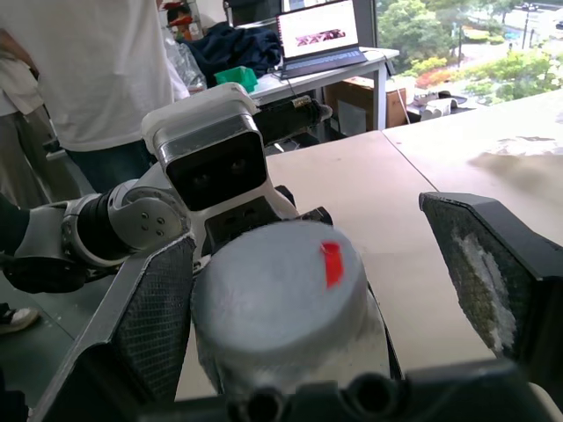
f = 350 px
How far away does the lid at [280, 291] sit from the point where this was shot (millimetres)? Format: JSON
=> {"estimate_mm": 85}
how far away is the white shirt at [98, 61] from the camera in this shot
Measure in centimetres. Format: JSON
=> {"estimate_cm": 91.8}
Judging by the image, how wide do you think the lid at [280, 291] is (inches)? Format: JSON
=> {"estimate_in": 1.8}
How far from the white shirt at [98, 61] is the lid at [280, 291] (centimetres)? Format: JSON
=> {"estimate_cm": 104.8}
